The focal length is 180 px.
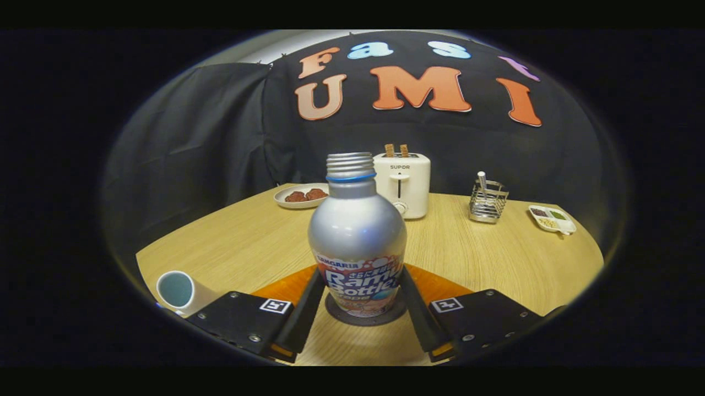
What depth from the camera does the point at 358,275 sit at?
0.098 m

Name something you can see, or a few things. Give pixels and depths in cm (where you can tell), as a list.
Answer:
- small divided dish [552,218]
- wire rack [487,201]
- white cup [176,290]
- dark round coaster [363,319]
- wooden table [495,258]
- silver aluminium bottle [357,236]: 9.0 cm
